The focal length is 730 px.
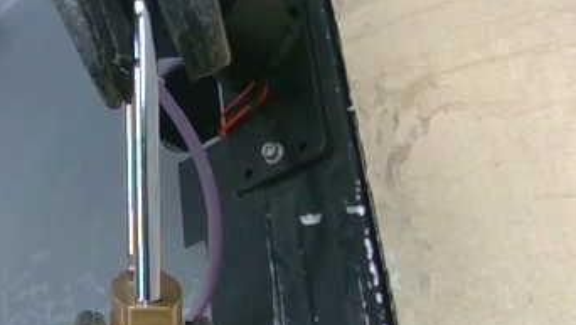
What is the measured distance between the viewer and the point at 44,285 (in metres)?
0.556

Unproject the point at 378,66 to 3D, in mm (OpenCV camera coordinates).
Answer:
(49, -54, 449)

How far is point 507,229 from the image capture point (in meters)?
0.363

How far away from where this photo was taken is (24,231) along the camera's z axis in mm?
600

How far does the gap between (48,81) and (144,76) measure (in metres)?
0.587

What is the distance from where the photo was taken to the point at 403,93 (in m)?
0.430

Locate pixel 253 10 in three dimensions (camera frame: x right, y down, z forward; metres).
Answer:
(-0.023, -0.089, 0.449)

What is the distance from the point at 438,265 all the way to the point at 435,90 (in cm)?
9.8

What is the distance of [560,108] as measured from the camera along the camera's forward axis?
0.373m

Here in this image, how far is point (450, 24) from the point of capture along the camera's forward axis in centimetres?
42.9

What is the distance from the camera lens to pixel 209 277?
17.40 inches

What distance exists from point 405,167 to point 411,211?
26mm

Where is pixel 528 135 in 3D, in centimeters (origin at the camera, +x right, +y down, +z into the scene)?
(11.1, -1.1, 37.6)

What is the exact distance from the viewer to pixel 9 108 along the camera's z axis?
69.1 cm

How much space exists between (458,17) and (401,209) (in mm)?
110

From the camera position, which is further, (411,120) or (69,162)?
(69,162)

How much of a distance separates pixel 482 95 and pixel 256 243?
14.7 cm

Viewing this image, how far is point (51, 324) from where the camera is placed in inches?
20.94
